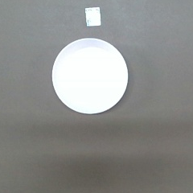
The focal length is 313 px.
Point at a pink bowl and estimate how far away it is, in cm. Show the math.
Location: (91, 75)
Edges: (51, 75), (128, 75)
Apparent size = 128 - 51 = 77 px
Real size ≈ 12.4 cm
Distance = focal length · real size / apparent size = 313 · 12.4 / 77 = 50.4 cm
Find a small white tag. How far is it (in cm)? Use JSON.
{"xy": [94, 16], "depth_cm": 52.6}
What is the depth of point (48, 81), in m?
0.535
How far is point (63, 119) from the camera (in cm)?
54.1
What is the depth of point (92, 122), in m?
0.543
